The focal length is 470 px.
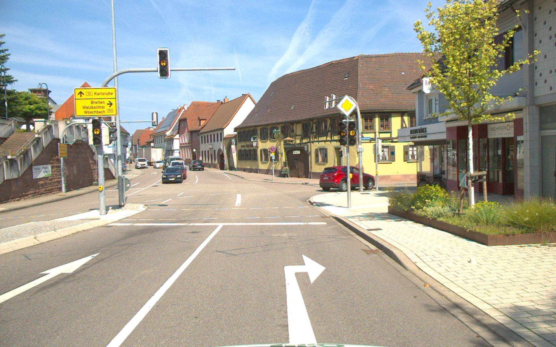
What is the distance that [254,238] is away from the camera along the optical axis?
36.0 feet

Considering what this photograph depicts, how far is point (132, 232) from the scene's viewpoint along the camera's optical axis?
40.0 ft

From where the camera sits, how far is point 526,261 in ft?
23.3

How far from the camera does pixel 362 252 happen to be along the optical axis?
28.8ft

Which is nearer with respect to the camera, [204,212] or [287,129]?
[204,212]

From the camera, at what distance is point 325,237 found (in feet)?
35.6

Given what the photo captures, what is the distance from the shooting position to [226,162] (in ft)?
239

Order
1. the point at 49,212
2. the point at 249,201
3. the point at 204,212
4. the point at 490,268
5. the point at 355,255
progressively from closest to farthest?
the point at 490,268
the point at 355,255
the point at 204,212
the point at 49,212
the point at 249,201

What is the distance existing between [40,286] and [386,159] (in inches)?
1583

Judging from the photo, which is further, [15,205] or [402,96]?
[402,96]

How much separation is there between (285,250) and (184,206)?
510 inches

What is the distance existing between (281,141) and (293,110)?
373 cm

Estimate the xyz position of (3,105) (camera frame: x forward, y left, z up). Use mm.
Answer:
(38490, 23019, 5089)

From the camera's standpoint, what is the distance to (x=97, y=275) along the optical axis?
7034 mm

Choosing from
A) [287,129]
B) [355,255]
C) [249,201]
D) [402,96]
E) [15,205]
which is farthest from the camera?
[287,129]

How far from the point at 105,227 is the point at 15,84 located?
32.2 metres

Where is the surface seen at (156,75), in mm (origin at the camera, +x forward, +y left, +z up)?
(17906, 4825, 3465)

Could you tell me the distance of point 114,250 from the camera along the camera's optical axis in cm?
931

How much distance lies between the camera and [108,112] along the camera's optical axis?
17499 millimetres

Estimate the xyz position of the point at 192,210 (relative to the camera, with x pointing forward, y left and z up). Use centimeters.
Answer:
(1951, 377, -157)

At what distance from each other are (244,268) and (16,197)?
2561cm

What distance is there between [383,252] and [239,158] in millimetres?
59379

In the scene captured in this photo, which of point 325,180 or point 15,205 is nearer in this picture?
point 15,205
